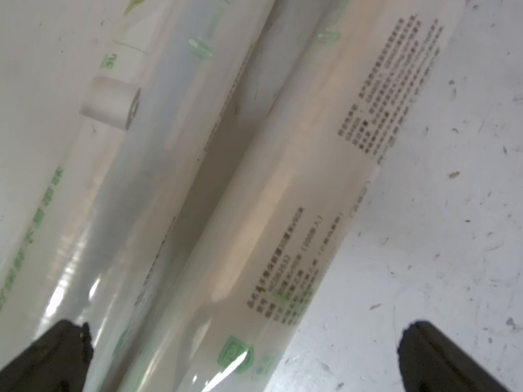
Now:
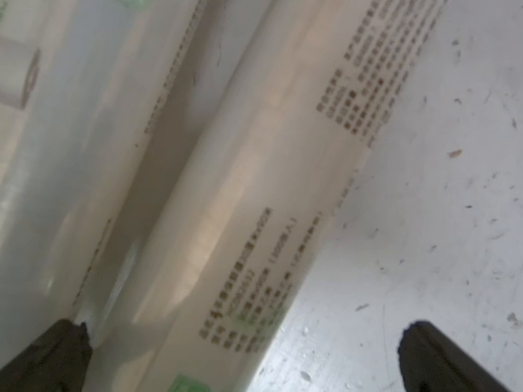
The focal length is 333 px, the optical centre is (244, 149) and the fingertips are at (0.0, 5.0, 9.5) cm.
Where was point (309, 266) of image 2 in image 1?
[332, 257]
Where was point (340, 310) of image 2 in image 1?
[356, 308]
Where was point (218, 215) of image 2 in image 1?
[262, 212]
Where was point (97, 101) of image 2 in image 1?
[173, 125]
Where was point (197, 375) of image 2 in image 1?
[244, 338]
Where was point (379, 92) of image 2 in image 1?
[386, 122]
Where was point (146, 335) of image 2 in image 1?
[206, 304]
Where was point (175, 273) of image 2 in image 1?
[228, 256]
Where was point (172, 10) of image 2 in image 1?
[230, 59]
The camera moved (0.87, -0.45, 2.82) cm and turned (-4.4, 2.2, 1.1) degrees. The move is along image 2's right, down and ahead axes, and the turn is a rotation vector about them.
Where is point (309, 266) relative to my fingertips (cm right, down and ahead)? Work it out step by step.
Match in image 1: (332, 257)
Lens distortion: small
With the camera's turn undone = (332, 257) rotated by (4.4, -2.2, -1.1) degrees = (318, 227)
Shift in y = 227 - 266 = -39 px
Pixels from centre = 227 - 149 = 78 px
Depth = (focal length × move down - pixels from centre × move ahead) / shift = (333 × (-0.45) - 78 × 2.82) / (-39) = (-149.85 - 219.96) / (-39) = -369.81 / (-39) = 9.5 cm
Right of the camera ≈ 1.8 cm
Down from the camera ≈ 3.1 cm
Offset = (right, down, depth) - fingertips = (1.8, 3.1, 9.5) - (0.0, 5.0, 9.5) = (1.8, -1.9, 0.0) cm
Would the fingertips close on that exact spot? maybe
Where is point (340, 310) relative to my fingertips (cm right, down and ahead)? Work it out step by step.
Match in image 1: (356, 308)
Lens distortion: small
With the camera's turn undone = (356, 308) rotated by (4.4, -2.2, -1.1) degrees = (341, 274)
Shift in y = 274 - 310 = -36 px
Pixels from centre = 274 - 149 = 125 px
Depth = (focal length × move down - pixels from centre × move ahead) / shift = (333 × (-0.45) - 125 × 2.82) / (-36) = (-149.85 - 352.5) / (-36) = -502.35 / (-36) = 14.0 cm
Right of the camera ≈ 4.0 cm
Down from the camera ≈ 6.3 cm
Offset = (right, down, depth) - fingertips = (4.0, 6.3, 14.0) - (0.0, 5.0, 9.5) = (4.0, 1.3, 4.5) cm
Would the fingertips close on that exact spot? no
